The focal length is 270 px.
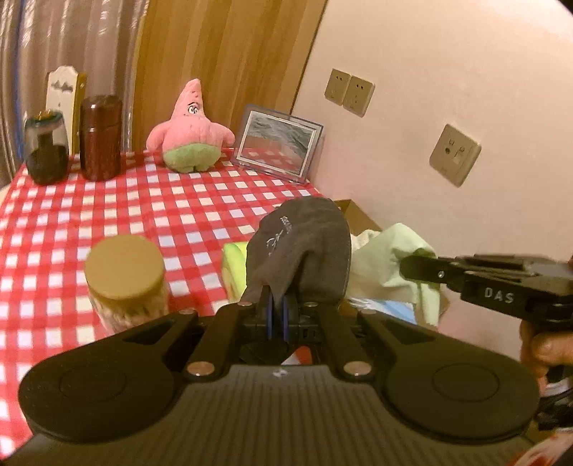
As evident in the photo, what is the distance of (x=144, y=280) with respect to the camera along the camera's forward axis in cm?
24.0

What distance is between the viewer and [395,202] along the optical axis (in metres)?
0.547

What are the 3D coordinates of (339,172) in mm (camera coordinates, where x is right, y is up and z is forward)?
(159, 146, 696)

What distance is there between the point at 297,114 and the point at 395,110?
0.394m

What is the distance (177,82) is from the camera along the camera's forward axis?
61.9cm

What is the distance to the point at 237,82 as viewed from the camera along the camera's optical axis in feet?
2.295

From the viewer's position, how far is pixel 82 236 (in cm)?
40.5

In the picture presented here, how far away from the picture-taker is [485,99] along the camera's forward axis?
324mm

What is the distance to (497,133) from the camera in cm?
32.2

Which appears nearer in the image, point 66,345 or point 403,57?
point 66,345

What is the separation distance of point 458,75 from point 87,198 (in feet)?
2.647

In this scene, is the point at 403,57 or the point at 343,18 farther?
the point at 343,18

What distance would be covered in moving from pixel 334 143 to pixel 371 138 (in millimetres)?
131

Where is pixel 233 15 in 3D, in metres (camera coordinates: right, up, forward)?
(-0.126, 0.572, 0.550)

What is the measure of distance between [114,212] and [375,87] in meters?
0.649

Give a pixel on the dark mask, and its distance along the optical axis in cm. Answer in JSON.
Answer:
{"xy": [301, 251], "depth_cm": 15.0}

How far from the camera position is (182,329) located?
0.077 metres

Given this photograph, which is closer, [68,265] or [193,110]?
[68,265]
